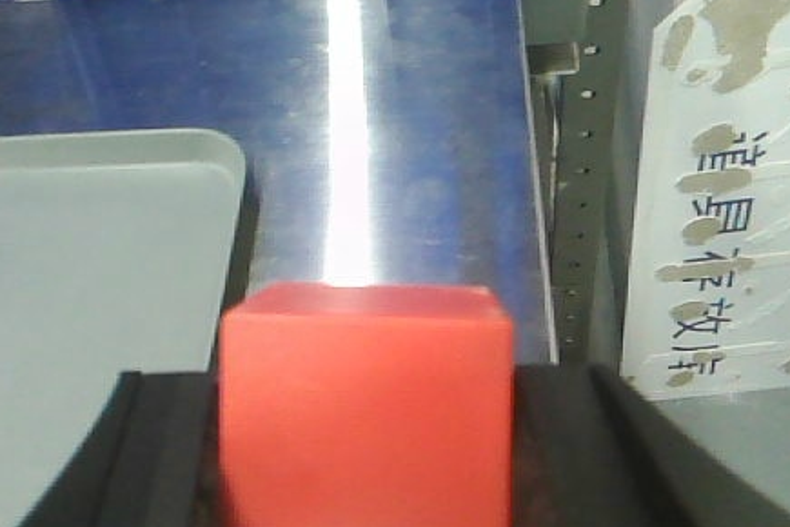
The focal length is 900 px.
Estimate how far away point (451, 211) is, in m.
0.41
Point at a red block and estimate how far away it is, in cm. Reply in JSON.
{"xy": [365, 424], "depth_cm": 10.3}
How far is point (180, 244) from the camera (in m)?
0.42
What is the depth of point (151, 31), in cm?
54.0
